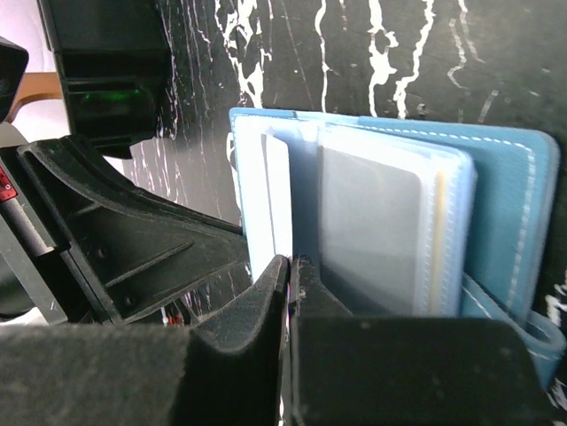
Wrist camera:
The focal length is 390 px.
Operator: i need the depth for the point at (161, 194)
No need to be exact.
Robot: 46 cm
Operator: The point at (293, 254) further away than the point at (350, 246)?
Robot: yes
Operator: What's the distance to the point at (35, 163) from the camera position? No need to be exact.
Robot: 19 cm
